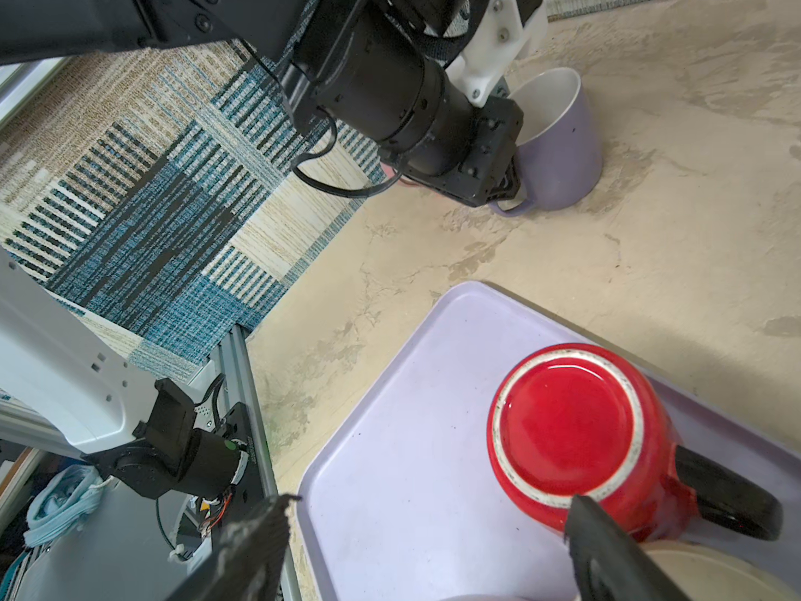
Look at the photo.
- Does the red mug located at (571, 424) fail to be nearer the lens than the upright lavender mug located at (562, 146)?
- no
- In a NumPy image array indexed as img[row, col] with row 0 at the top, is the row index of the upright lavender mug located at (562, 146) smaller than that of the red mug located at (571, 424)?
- yes
